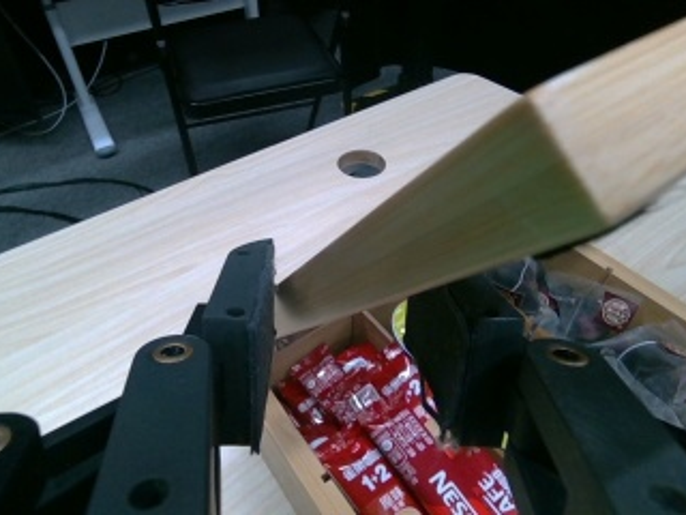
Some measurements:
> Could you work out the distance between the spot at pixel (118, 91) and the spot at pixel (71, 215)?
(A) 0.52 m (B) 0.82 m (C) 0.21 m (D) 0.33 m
(B)
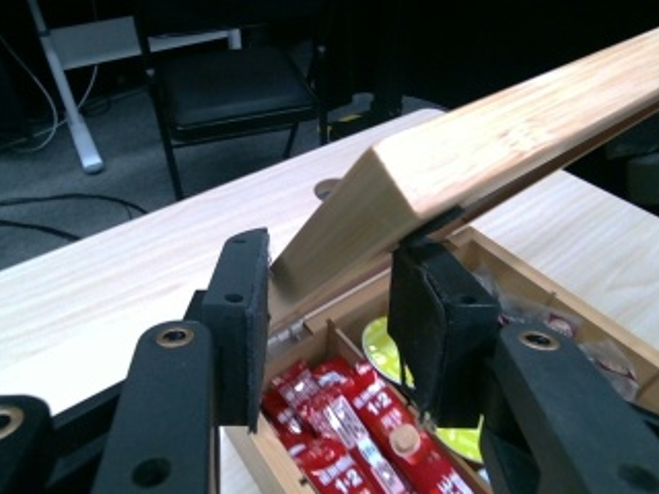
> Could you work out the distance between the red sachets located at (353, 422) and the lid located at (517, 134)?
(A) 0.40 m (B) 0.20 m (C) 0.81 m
(B)
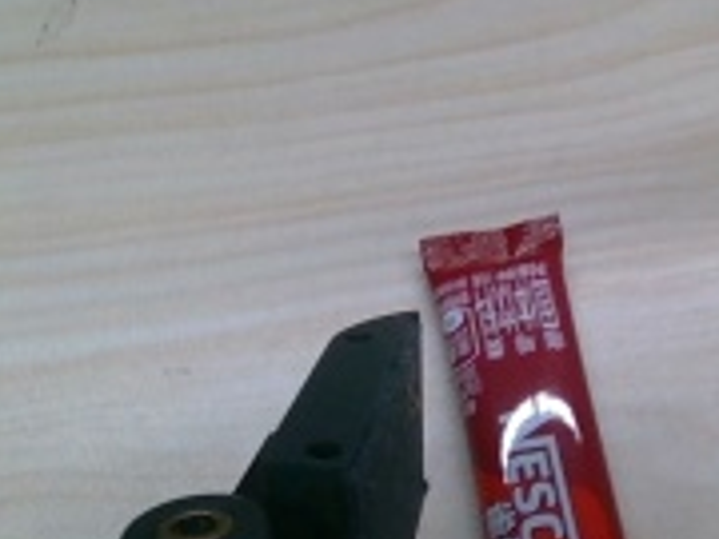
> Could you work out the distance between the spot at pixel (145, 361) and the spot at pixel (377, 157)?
0.06 m
